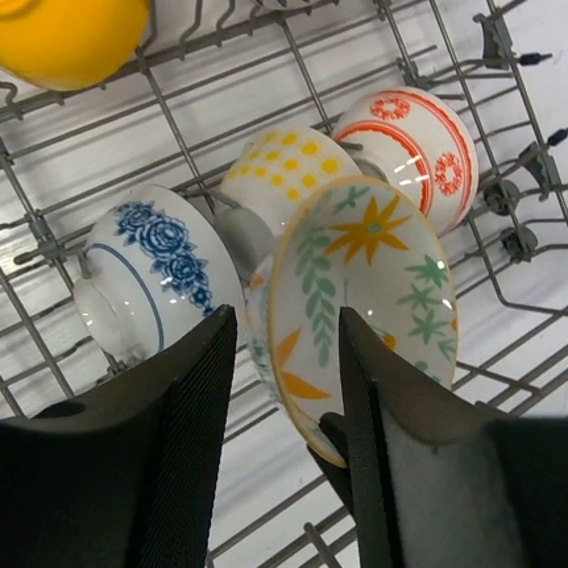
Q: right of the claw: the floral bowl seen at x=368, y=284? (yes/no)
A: yes
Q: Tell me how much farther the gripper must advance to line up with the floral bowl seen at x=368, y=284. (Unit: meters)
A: 0.075 meters.
